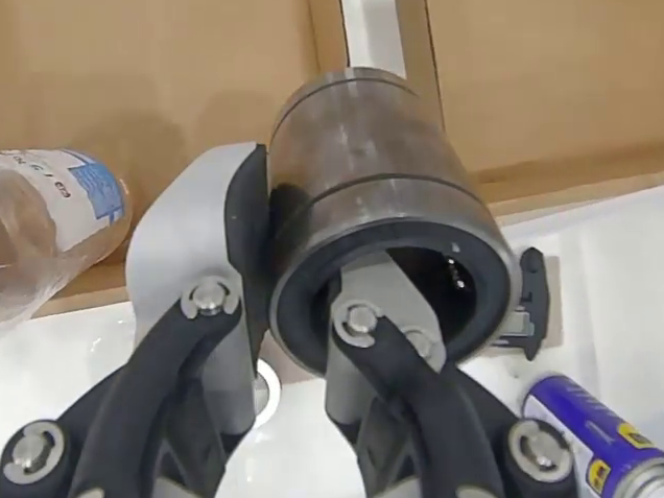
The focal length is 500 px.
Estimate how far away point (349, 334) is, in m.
0.092
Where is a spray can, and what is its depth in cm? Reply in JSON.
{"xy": [638, 485], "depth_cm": 23.7}
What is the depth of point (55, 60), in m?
0.284
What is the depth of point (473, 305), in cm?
12.1
